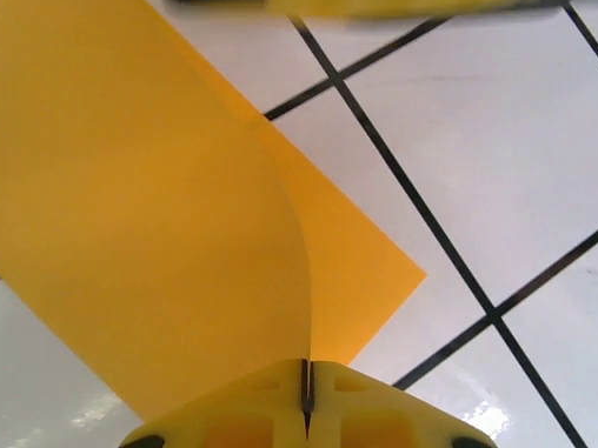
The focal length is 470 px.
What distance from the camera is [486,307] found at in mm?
161

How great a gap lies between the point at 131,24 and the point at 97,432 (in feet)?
0.44

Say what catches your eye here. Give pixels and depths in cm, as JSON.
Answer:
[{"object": "orange paper", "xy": [128, 191], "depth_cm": 15.1}]

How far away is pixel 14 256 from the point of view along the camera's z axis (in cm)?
14.4

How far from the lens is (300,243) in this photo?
156 millimetres

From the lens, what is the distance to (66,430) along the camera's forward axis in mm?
139

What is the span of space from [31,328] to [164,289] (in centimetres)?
4.1

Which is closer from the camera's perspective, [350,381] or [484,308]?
[350,381]

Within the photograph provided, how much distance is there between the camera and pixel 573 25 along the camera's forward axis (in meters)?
0.18

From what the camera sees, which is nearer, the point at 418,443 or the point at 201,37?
the point at 418,443

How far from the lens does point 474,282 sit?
6.38 inches

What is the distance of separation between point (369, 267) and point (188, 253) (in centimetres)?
6.0

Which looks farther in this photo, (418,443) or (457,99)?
(457,99)

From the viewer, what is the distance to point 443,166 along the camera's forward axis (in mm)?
167

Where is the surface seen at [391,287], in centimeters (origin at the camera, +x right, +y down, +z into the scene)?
(3.1, 2.2, 15.8)

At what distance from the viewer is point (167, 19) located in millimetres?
161

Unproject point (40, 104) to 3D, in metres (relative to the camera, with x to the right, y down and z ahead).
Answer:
(-0.085, -0.039, 0.151)

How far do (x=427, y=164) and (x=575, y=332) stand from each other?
79 mm
